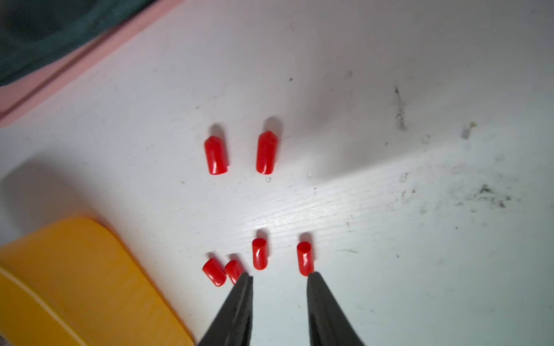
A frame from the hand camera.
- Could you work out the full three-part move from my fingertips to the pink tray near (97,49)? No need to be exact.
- To touch the pink tray, the robot must shift its gripper 12 cm to the left, 10 cm up and 8 cm forward.
